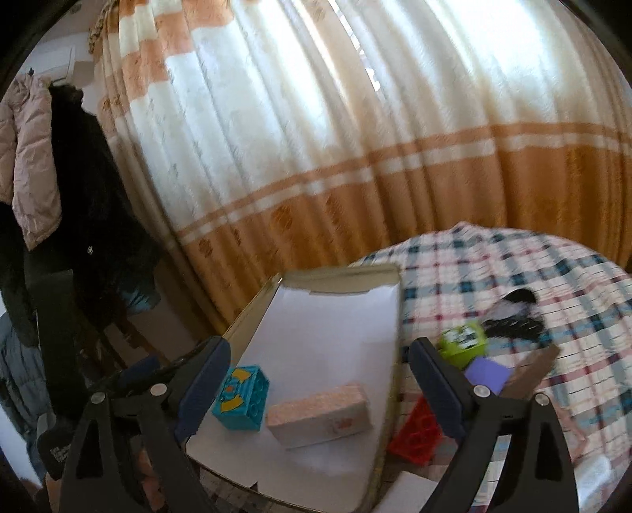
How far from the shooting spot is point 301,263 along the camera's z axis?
810 millimetres

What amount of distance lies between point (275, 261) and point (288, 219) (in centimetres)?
18.1

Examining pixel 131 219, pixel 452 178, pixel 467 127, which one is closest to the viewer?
pixel 467 127

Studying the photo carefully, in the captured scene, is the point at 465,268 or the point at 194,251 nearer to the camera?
the point at 465,268

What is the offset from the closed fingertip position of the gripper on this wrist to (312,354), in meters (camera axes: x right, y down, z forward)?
(-0.008, 0.058, 0.140)

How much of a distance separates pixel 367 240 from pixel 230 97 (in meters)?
0.610

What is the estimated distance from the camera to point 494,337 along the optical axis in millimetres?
198

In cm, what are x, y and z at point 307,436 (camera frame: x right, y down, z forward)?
(-0.9, 12.8, 15.8)

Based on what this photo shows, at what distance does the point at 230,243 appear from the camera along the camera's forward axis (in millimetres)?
919

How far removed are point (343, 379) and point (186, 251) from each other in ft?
3.149

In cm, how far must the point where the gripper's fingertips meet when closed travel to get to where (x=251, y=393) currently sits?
12.2

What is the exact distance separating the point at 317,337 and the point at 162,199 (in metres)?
0.932

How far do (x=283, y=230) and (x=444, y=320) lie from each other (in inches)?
23.37

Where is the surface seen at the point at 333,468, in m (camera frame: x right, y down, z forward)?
(0.011, 0.152, 0.142)

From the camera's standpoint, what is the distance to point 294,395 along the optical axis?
8.71 inches

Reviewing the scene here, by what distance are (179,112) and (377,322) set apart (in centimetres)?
96.4

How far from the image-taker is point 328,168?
61.8cm

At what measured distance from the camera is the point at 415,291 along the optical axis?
12.45 inches

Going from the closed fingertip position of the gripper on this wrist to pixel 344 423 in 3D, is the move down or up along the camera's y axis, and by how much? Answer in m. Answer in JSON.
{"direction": "down", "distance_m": 0.077}

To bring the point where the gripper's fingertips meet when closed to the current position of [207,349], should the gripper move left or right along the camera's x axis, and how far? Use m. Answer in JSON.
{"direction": "left", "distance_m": 0.050}

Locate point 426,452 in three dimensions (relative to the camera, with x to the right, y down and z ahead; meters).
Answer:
(0.076, 0.127, 0.123)

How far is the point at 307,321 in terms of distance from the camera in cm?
32.1

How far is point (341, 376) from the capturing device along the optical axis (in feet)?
0.752

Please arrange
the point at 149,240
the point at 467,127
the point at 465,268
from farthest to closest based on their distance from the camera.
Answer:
1. the point at 149,240
2. the point at 467,127
3. the point at 465,268

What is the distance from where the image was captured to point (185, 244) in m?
0.929

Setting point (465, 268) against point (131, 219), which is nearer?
point (465, 268)

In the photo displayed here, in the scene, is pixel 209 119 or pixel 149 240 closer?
pixel 209 119
